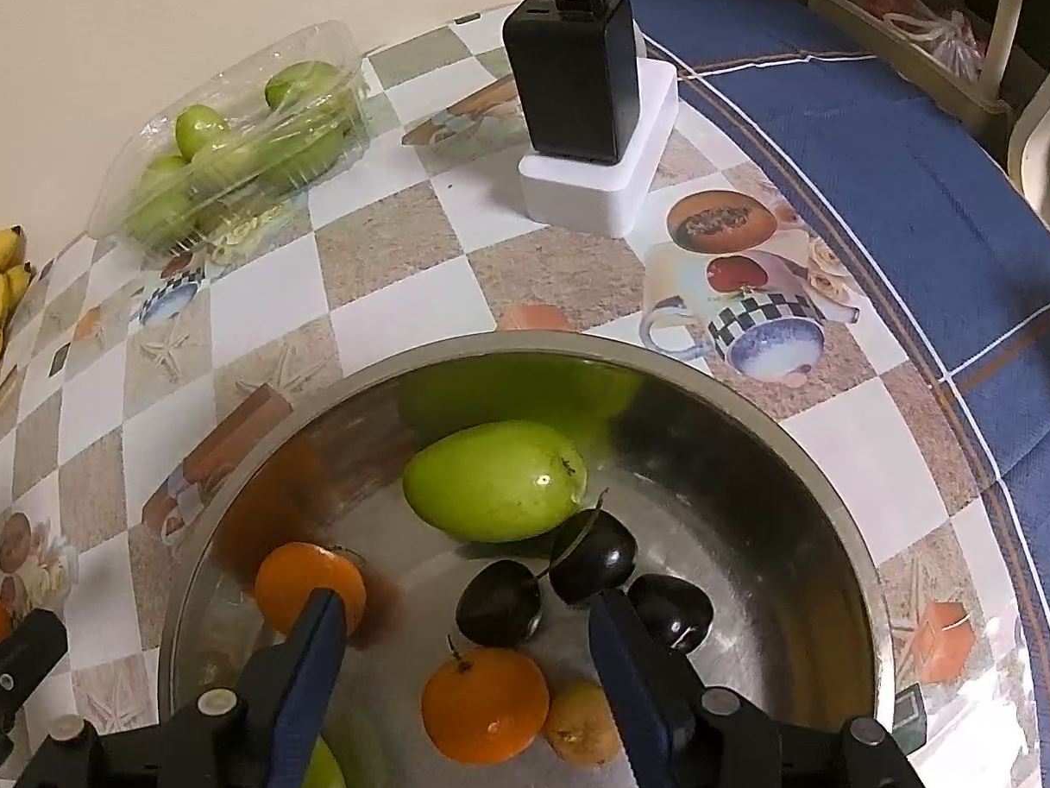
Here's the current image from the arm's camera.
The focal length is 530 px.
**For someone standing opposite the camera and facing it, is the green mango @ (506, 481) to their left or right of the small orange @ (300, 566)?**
left

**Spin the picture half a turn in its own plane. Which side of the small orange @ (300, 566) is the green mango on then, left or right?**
left

